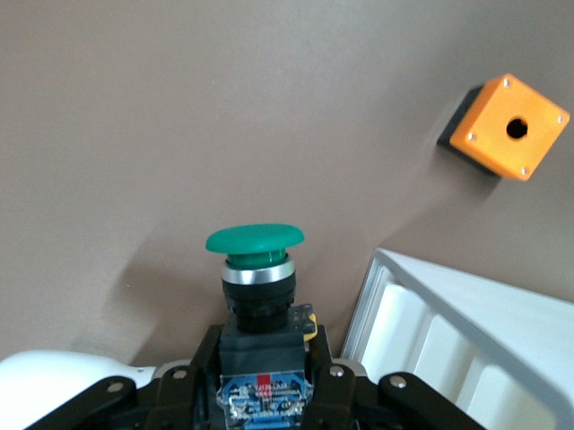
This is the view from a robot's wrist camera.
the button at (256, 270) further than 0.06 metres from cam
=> Yes.
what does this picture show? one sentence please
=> a black gripper holds a green mushroom-style push button above a plain brownish-grey surface, with an orange and black box with a hole in it and a white panelled object nearby.
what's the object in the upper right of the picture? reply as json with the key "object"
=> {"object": "orange box with a round hole in its face"}
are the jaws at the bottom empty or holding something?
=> holding something
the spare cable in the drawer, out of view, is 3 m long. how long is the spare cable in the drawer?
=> the spare cable is 3 m long.
